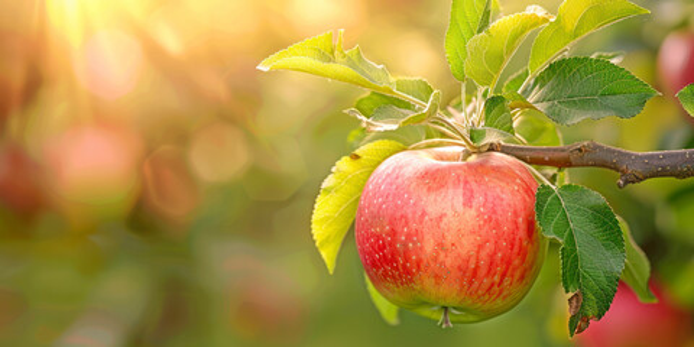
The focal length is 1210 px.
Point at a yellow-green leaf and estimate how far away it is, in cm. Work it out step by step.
Position in the image: (331, 62)
Edge pixels: (269, 57), (393, 80)
Size in the image = √((393 − 269)² + (80 − 57)²) = 126 px
Actual size ≈ 5.3 cm
Distance from the camera = focal length × actual size / size in the image = 1210 × 5.3 / 126 = 50.9 cm
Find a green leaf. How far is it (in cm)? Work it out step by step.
Position in the image: (583, 247)
Edge pixels: (568, 185), (599, 318)
Size in the image = √((599 − 568)² + (318 − 185)²) = 137 px
Actual size ≈ 5.5 cm
Distance from the camera = focal length × actual size / size in the image = 1210 × 5.5 / 137 = 48.6 cm
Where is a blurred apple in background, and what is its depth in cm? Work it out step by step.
Position in the image: (94, 168)
Edge pixels: (45, 162), (138, 172)
Size in the image = √((138 − 45)² + (172 − 162)²) = 94 px
Actual size ≈ 7.0 cm
Distance from the camera = focal length × actual size / size in the image = 1210 × 7.0 / 94 = 90.1 cm
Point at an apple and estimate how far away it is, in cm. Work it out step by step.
Position in the image: (450, 233)
Edge pixels: (357, 208), (542, 258)
Size in the image = √((542 − 357)² + (258 − 208)²) = 192 px
Actual size ≈ 8.3 cm
Distance from the camera = focal length × actual size / size in the image = 1210 × 8.3 / 192 = 52.3 cm
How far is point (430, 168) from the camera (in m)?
0.527
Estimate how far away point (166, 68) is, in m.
0.945
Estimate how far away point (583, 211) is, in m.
0.496
